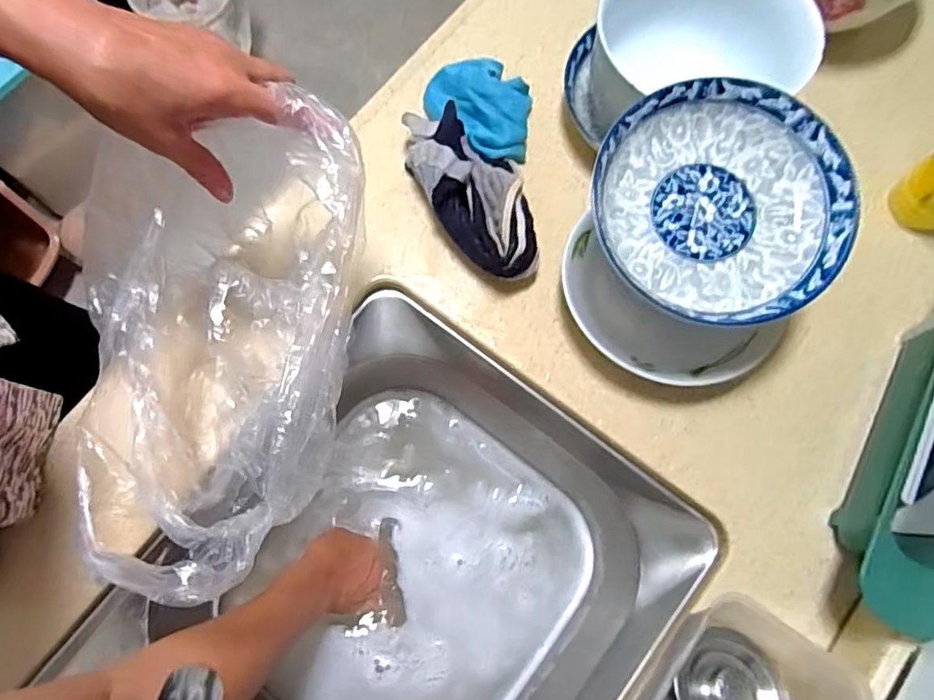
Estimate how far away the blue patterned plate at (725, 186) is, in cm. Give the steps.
Endpoints: (590, 202), (859, 202)
True size ≈ 19.6 cm
Size in the image = 859 - 590 = 269 px
Focal length ≈ 570 px
Distance = focal length · true size / size in the image = 570 · 19.6 / 269 = 41.5 cm
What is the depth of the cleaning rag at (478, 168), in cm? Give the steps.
Endpoints: (485, 57), (495, 279)
True size ≈ 20.2 cm
Size in the image = √((495 - 485)² + (279 - 57)²) = 222 px
Distance = focal length · true size / size in the image = 570 · 20.2 / 222 = 51.9 cm
